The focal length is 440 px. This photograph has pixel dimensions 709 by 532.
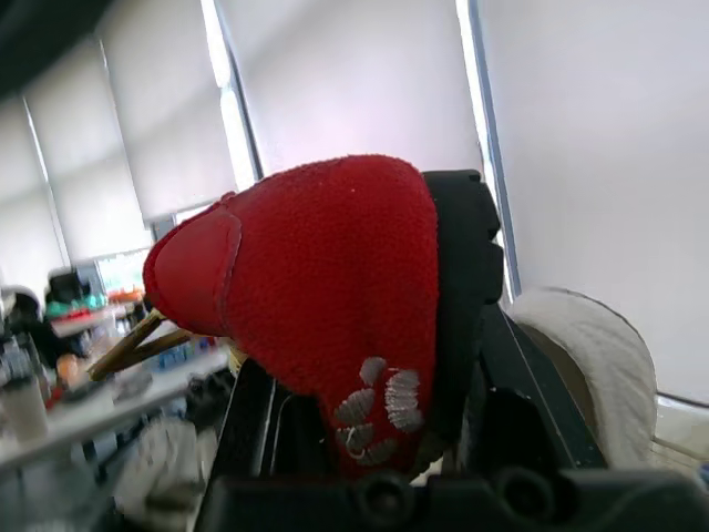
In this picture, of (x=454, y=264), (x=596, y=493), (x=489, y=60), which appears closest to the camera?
(x=596, y=493)

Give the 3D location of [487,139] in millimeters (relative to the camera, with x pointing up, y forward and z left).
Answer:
(333, 1141, -348)

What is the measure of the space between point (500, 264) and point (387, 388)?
25 millimetres

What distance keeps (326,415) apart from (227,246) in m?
0.028

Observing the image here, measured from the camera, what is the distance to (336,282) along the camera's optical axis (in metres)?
0.060

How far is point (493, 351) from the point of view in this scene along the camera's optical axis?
0.067m

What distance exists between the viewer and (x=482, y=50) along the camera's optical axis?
1.089 m

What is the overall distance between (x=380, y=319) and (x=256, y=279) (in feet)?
0.059

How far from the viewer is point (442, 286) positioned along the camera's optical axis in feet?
0.205

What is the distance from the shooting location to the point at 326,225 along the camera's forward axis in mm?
62

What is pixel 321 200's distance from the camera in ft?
0.206

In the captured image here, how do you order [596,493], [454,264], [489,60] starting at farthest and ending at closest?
[489,60] > [454,264] > [596,493]

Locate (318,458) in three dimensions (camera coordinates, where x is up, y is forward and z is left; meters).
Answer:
(-0.028, 0.063, 0.006)

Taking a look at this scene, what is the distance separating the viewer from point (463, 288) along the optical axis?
0.063m

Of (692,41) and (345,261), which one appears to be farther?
(692,41)

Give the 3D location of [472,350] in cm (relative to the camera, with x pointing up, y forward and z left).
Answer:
(-1.3, 6.4, -1.7)

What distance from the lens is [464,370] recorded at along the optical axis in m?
0.064

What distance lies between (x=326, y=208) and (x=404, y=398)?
0.029 meters

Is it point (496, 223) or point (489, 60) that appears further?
point (489, 60)

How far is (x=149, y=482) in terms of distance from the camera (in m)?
0.315

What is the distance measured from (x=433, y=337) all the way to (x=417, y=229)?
0.61 inches

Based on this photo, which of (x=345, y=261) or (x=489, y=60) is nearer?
(x=345, y=261)

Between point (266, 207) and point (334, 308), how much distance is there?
0.019 metres
